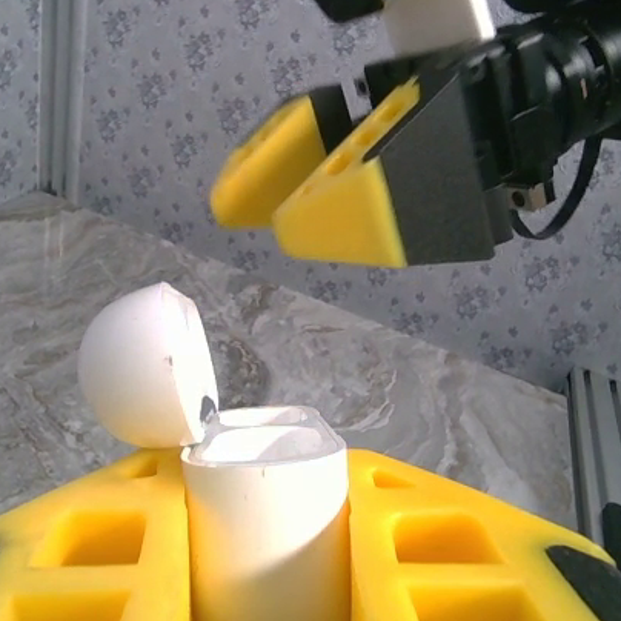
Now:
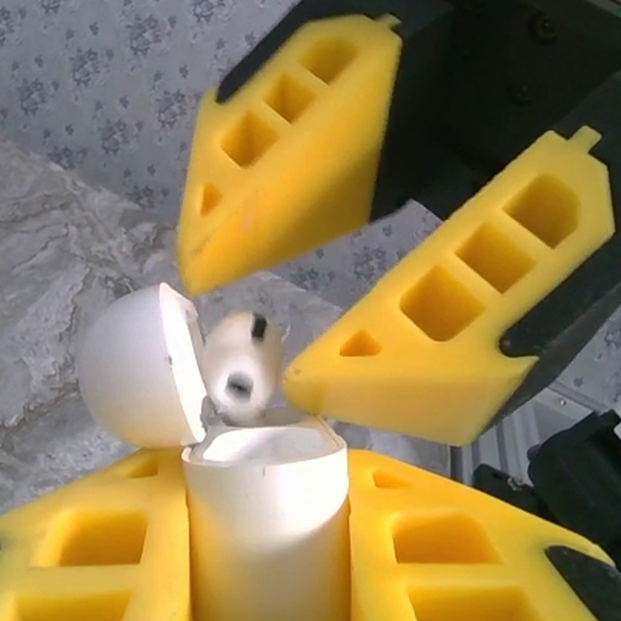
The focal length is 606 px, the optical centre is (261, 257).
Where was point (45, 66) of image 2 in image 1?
[150, 154]
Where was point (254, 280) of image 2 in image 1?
[357, 330]
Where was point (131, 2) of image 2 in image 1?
[219, 89]
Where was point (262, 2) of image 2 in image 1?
[336, 71]
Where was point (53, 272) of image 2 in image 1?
hidden
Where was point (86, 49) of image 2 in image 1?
[184, 135]
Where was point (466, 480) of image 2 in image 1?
[593, 520]
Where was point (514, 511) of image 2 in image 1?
on the gripper
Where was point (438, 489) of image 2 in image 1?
on the gripper
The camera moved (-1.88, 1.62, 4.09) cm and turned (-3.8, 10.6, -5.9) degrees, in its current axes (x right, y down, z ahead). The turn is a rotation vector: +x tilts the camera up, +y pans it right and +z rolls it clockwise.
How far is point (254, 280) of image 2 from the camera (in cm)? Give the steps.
Match in image 1: (357, 330)
Lens distortion: small
Without the rotation = (357, 330) rotated by (3.8, -10.6, 5.9) degrees = (238, 292)
Disparity in x = 238 - 254 = -16 px
Pixels from centre = 238 - 261 = -23 px
Depth = (focal length * move right - pixels from centre * move ahead) / disparity = (606 * (-1.88) - (-23) * 4.09) / (-16) = (-1139.28 - (-94.07)) / (-16) = -1045.21 / (-16) = 65.3 cm
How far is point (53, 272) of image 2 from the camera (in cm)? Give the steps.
Match in image 1: hidden, so can't triangulate
Estimated depth ≈ 54.1 cm
